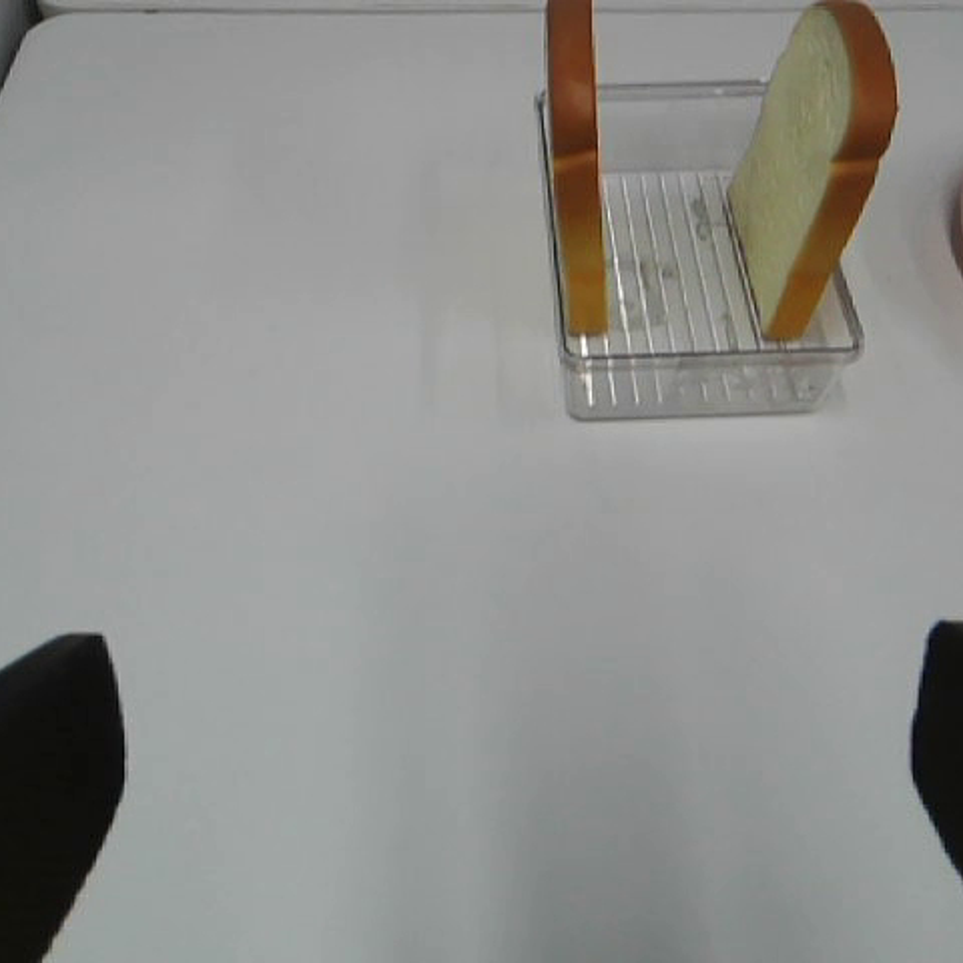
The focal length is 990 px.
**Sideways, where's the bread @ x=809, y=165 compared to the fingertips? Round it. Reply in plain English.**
0.13 metres to the right, roughly.

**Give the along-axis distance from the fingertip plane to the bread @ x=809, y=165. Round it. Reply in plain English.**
0.35 metres forward.

